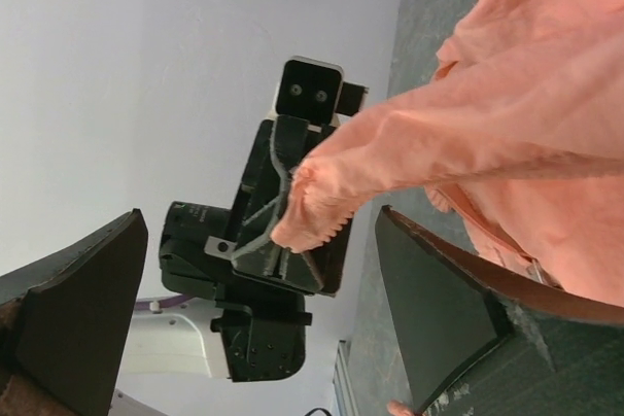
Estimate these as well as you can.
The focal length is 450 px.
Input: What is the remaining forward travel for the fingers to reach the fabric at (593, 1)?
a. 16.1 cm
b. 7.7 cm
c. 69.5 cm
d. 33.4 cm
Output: b
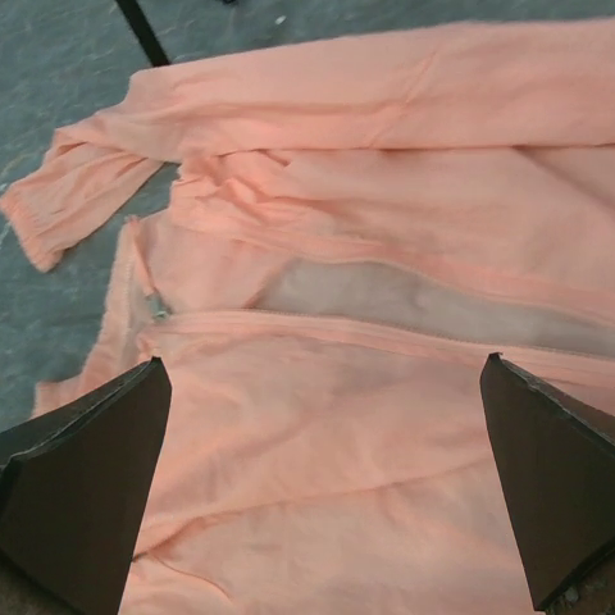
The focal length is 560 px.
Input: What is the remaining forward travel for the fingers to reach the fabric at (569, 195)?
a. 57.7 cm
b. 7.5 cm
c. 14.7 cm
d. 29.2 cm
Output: c
